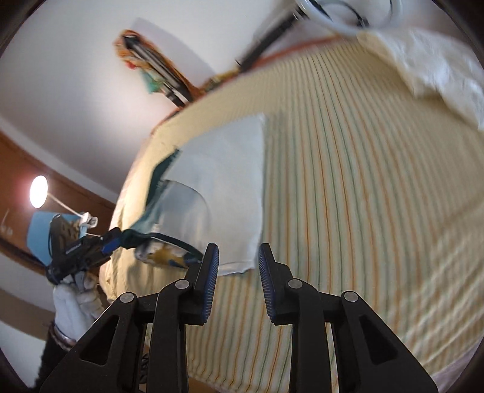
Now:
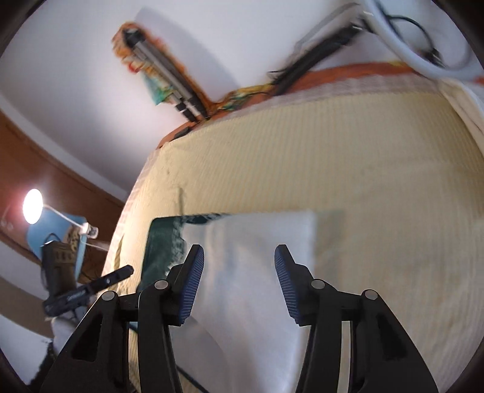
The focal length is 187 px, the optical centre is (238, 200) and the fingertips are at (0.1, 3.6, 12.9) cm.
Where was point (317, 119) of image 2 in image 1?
[268, 78]
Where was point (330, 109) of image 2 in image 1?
[278, 72]
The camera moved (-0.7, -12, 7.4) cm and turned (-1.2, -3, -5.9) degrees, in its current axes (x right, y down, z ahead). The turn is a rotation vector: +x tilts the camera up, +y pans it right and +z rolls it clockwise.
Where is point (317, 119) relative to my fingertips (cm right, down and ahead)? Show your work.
In image 1: (268, 78)
Lens distortion: too large to triangulate
Depth by eye ≈ 20.3 cm
Right of the camera ≈ 9.9 cm
Down from the camera ≈ -10.1 cm
From the fingertips = (right, down, depth) − fingertips = (9.9, -10.1, 20.3) − (0.1, 3.6, 12.9) = (9.8, -13.7, 7.4) cm
Between the fingers? no
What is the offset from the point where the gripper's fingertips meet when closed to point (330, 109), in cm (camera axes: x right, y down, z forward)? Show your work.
In image 1: (278, 72)
Lens distortion: too large to triangulate
Depth by eye ≈ 19.9 cm
Right of the camera ≈ 11.9 cm
Down from the camera ≈ -11.7 cm
From the fingertips = (right, down, depth) − fingertips = (11.9, -11.7, 19.9) − (0.1, 3.6, 12.9) = (11.8, -15.3, 7.0) cm
Between the fingers? no
